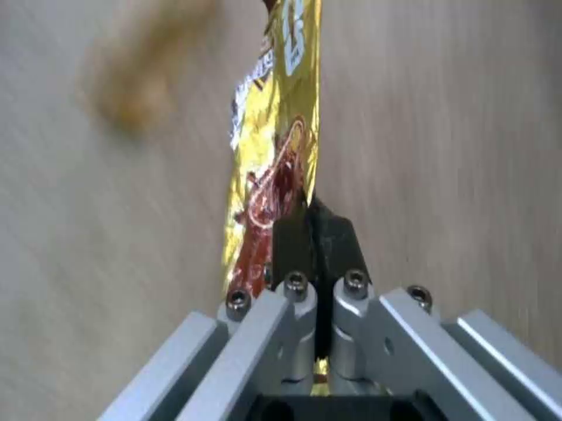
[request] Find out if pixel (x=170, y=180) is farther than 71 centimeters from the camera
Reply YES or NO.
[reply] NO
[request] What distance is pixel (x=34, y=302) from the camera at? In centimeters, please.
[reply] About 25.4 centimeters
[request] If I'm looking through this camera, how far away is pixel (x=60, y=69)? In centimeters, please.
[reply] About 36.1 centimeters
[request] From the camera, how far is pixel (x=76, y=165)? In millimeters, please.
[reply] About 304 millimeters
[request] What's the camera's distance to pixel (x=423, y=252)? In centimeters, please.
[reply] About 23.7 centimeters
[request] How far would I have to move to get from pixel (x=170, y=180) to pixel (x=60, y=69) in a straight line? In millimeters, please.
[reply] About 221 millimeters
